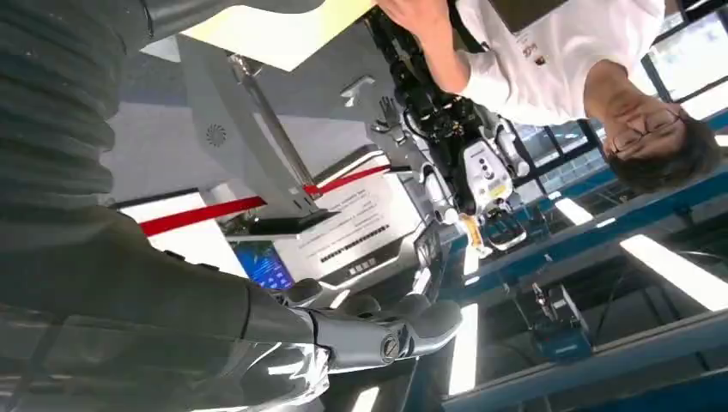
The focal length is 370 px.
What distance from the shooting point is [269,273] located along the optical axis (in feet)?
29.116

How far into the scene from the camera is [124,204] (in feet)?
10.769
